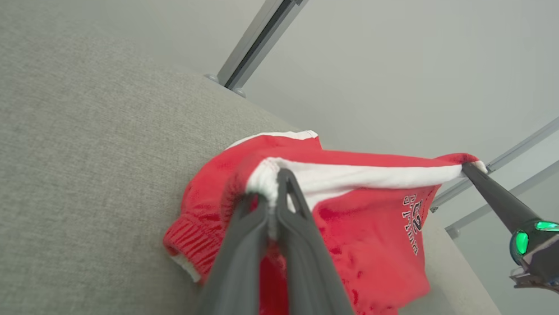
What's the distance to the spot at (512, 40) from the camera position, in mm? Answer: I'd estimate 710 millimeters.
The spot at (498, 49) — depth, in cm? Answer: About 72.5 centimeters.
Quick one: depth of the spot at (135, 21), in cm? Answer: Roughly 52.4 centimeters from the viewpoint.
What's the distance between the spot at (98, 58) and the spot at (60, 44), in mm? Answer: Close to 26 millimeters.
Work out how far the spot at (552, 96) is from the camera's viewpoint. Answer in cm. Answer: Somewhere near 88.0 centimeters.
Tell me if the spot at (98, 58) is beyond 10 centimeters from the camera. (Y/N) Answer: Y
